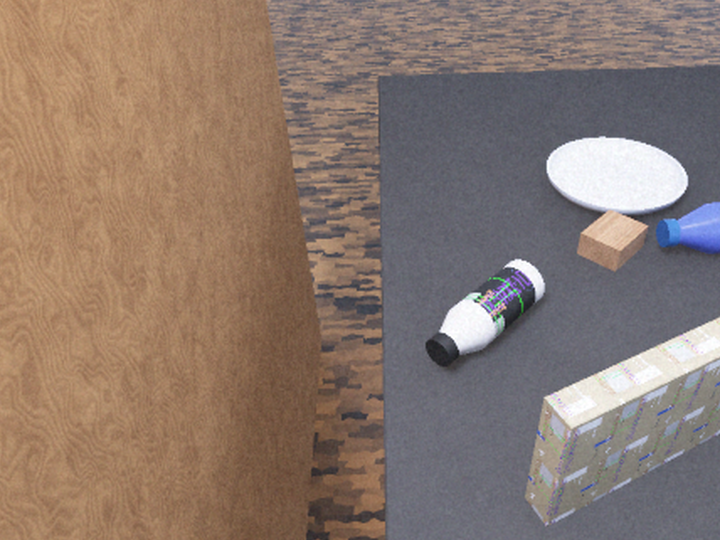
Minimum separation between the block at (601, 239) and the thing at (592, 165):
1.5 cm
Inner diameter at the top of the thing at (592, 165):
16.6 cm
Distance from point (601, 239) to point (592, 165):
20.1 cm
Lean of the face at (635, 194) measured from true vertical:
90 deg
